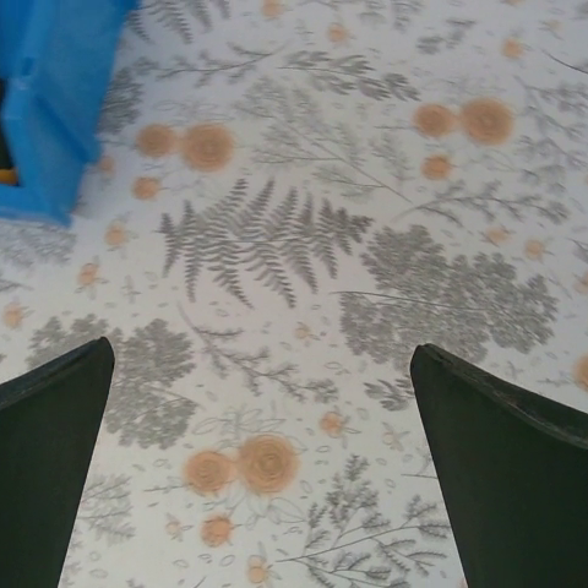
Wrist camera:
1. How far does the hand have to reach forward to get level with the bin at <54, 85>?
19.9 cm
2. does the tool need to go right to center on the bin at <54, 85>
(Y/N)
N
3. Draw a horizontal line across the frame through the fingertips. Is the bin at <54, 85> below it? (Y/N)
N
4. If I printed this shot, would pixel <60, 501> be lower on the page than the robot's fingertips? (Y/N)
Y
